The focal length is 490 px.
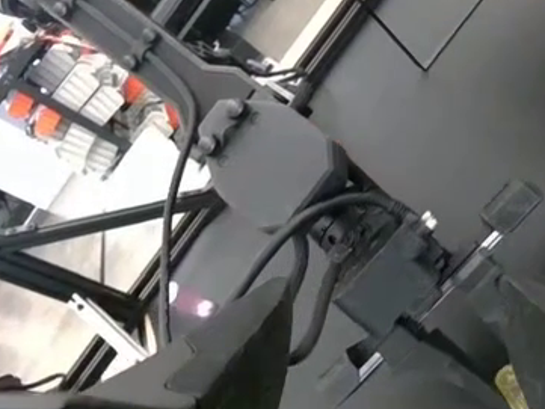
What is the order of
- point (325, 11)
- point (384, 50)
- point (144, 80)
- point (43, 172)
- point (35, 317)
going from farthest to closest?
point (43, 172), point (35, 317), point (325, 11), point (384, 50), point (144, 80)

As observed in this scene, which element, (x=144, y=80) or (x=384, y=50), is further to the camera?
(x=384, y=50)

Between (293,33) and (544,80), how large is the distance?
3188 mm

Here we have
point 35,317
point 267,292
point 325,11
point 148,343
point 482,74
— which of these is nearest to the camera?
point 267,292

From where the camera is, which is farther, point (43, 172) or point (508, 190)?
point (43, 172)

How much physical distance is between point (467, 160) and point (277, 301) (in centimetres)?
35.8

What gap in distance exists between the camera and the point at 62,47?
267.4cm

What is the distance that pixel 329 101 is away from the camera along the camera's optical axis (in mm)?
664

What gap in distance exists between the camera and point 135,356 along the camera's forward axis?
71.6cm

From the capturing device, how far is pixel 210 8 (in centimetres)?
423.1

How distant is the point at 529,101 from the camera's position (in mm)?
377

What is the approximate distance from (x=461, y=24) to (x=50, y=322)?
4416 millimetres

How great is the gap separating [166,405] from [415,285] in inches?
8.21

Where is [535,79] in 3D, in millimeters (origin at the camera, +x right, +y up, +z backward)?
(221, 106, -385)

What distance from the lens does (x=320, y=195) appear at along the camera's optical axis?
0.246m

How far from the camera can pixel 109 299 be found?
2.539 feet

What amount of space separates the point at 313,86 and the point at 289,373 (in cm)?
42.6

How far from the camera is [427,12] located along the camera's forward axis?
57.2 cm

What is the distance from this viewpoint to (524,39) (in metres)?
0.418

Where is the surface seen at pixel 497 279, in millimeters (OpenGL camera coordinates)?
(126, -43, -259)

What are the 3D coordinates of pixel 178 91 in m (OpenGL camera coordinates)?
(-0.063, 0.078, -0.352)

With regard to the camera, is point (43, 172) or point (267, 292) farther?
point (43, 172)

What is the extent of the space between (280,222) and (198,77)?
152mm
